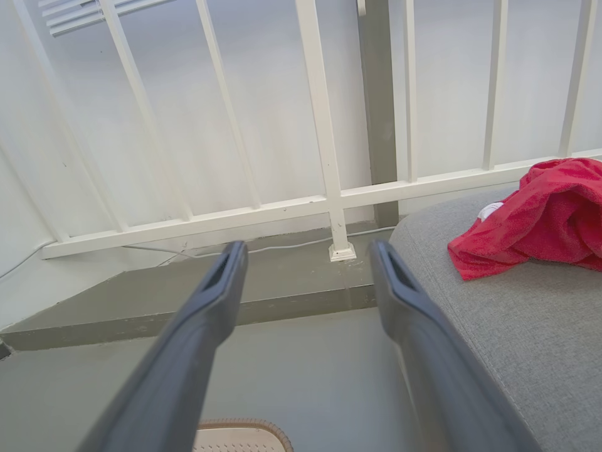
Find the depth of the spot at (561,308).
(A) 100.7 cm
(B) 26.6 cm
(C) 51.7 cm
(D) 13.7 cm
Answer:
B
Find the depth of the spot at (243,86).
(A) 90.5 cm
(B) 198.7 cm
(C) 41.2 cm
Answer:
A
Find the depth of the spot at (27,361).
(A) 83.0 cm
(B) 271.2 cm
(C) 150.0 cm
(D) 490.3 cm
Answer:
A
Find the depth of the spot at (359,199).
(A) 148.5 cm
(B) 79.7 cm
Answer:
B
